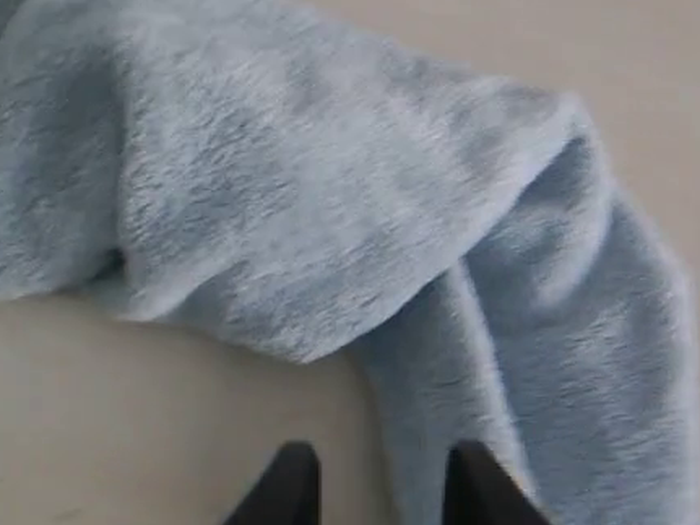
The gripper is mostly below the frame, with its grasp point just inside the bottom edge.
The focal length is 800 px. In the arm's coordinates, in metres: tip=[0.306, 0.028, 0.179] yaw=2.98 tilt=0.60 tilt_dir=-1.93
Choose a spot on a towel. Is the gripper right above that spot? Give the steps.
Towel: at (514, 303)
Going straight down, the gripper lands at: (310, 481)
Offset right in the picture ≈ 0.069 m
Offset up in the picture ≈ 0.064 m
Picture right, in the arm's axes = (cos(yaw), sin(yaw)) = (cos(2.98), sin(2.98)) = (-0.987, 0.161)
Picture up, in the arm's axes = (-sin(yaw), cos(yaw)) = (-0.161, -0.987)
Move = offset right × picture right + offset up × picture up = 0.069 × (-0.987, 0.161) + 0.064 × (-0.161, -0.987) = (-0.078, -0.052) m
New position = tip + move = (0.306, 0.028) + (-0.078, -0.052) = (0.228, -0.024) m
Distance to move = √((-0.078)² + (-0.052)²) = 0.094 m
Lined up (within 0.02 m)? 0.094 ≥ 0.02, so no
